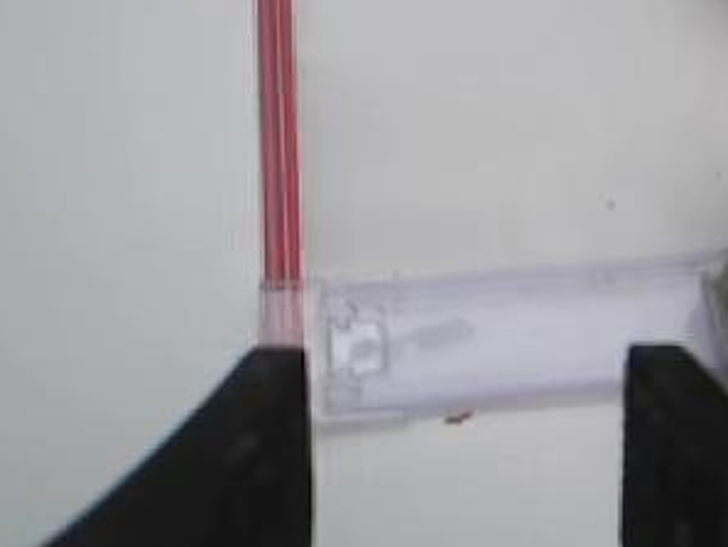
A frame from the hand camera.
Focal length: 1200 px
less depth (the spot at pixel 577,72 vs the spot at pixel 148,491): the spot at pixel 148,491
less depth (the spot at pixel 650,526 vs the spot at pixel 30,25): the spot at pixel 650,526
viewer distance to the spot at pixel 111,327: 33.2 cm
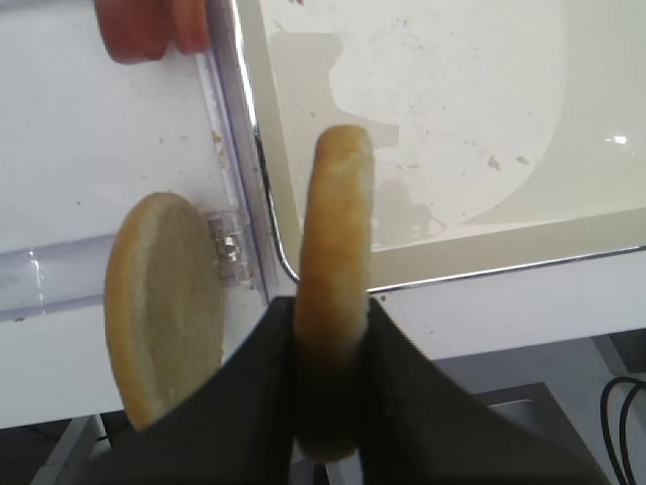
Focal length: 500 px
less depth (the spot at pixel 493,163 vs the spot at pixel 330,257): the spot at pixel 330,257
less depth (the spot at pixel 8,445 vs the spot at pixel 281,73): the spot at pixel 281,73
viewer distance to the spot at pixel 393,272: 24.2 cm
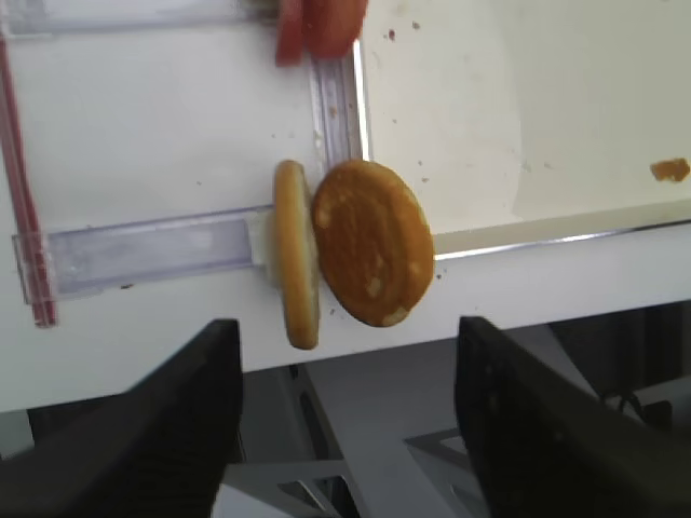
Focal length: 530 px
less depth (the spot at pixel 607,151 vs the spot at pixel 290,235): the spot at pixel 290,235
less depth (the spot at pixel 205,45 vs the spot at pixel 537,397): the spot at pixel 537,397
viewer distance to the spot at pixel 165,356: 31.3 cm
